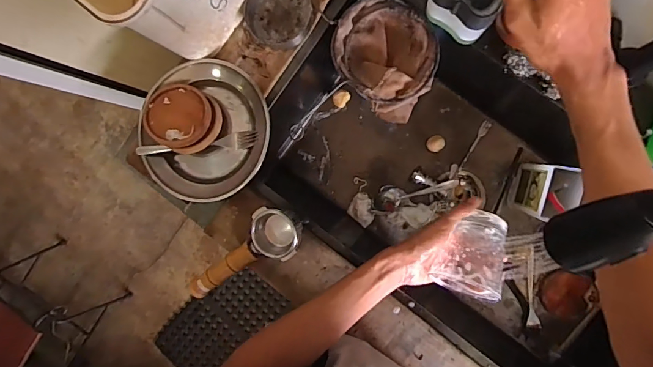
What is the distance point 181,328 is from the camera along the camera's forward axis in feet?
5.696

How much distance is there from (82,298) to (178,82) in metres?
1.588

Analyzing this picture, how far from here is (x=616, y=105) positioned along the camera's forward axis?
359 millimetres

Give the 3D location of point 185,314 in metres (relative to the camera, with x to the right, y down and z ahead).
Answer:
(-0.609, 0.564, 1.743)

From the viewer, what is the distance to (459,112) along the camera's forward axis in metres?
0.797

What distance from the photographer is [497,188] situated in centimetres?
79.6

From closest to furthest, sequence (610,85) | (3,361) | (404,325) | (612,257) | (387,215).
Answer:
(612,257) < (610,85) < (404,325) < (387,215) < (3,361)

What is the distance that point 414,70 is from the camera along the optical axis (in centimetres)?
59.1

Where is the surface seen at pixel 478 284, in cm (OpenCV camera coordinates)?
(18.8, 12.5, 50.0)

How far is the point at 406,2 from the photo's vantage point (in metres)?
0.581

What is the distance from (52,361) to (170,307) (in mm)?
552

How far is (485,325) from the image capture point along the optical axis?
78.9 centimetres

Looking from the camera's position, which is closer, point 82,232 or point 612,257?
point 612,257

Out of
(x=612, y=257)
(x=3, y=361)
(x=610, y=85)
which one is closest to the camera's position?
(x=612, y=257)

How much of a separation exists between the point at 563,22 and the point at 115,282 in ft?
6.399

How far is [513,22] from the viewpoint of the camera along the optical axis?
37.3 centimetres

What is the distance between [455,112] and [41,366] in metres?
1.961

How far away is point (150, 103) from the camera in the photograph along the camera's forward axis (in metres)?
0.612

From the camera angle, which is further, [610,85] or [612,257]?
[610,85]

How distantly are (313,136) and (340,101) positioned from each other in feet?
0.300

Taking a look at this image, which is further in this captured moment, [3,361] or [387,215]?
[3,361]

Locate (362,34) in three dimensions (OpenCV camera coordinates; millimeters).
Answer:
(54, -222, 602)

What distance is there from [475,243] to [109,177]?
169.4 cm
